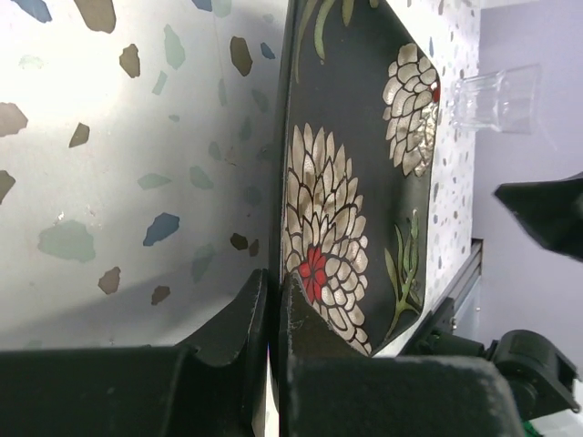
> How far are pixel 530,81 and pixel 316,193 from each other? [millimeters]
388 millimetres.
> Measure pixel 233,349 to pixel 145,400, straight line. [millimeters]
42 millimetres.
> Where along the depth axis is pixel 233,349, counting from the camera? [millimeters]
71 millimetres.
